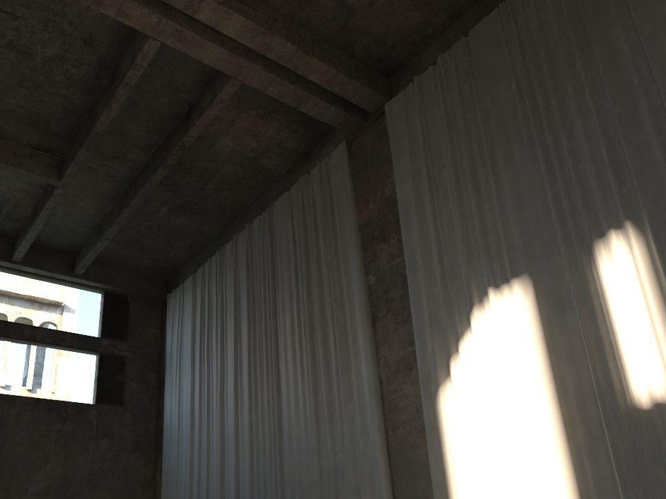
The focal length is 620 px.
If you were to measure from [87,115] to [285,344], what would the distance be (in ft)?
18.4

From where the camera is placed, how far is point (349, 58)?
36.6ft

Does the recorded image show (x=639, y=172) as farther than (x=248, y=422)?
No

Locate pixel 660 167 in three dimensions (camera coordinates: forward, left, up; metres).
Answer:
(6.89, -3.57, 0.89)

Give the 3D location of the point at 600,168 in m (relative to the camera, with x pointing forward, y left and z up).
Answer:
(7.49, -3.17, 0.95)

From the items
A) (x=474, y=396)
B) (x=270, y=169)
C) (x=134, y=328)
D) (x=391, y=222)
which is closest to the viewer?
(x=474, y=396)

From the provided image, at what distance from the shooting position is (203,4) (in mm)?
9491

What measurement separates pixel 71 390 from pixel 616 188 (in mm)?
40007

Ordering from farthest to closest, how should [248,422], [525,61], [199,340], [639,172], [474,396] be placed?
[199,340]
[248,422]
[525,61]
[474,396]
[639,172]

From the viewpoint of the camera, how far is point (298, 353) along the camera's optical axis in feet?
37.3

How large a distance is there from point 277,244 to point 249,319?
171cm

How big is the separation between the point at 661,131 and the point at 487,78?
3.03 m

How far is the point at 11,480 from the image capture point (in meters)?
13.2

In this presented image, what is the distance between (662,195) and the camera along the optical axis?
678 centimetres

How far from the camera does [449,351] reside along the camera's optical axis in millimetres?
8424

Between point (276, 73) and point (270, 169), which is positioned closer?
point (276, 73)

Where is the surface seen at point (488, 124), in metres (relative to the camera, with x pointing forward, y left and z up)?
(9.17, -2.23, 1.78)

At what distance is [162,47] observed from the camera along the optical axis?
1077 centimetres

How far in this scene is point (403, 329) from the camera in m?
9.59

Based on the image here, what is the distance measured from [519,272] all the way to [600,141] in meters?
1.81

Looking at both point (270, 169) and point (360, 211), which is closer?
point (360, 211)

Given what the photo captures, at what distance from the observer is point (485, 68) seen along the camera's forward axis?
9.52 meters

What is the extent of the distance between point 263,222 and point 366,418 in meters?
5.68
